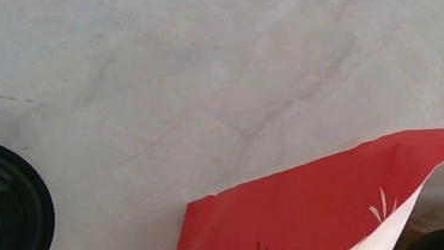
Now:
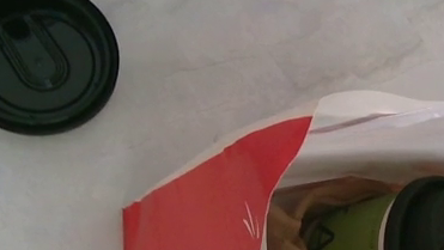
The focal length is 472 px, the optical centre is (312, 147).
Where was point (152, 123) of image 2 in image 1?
[107, 234]
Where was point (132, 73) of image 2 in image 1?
[66, 189]
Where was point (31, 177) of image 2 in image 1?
out of view
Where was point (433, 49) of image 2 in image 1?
[368, 42]
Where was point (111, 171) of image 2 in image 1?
out of view
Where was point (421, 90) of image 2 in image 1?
[368, 89]
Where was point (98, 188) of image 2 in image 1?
out of view
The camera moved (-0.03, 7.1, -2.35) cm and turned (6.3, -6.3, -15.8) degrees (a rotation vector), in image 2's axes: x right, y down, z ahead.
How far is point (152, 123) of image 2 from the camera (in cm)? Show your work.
Same point in image 1: (107, 234)
Lens distortion: small
Without the rotation = (107, 234) rotated by (-6.3, 6.3, 15.8) degrees = (140, 232)
Shift in y = 232 - 123 = 109 px
Pixels from centre = 232 - 147 = 85 px
Depth = (focal length * move down - pixels from centre * move ahead) / shift = (472 * 7.1 - 85 * (-2.35)) / 109 = (3351.2 - (-199.75)) / 109 = 3550.95 / 109 = 32.6 cm
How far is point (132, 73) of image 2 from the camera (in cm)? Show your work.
Same point in image 1: (66, 189)
Lens distortion: small
Without the rotation = (66, 189) rotated by (-6.3, 6.3, 15.8) degrees = (118, 179)
Shift in y = 179 - 73 = 106 px
Pixels from centre = 179 - 147 = 32 px
Depth = (focal length * move down - pixels from centre * move ahead) / shift = (472 * 7.1 - 32 * (-2.35)) / 106 = (3351.2 - (-75.2)) / 106 = 3426.4 / 106 = 32.3 cm
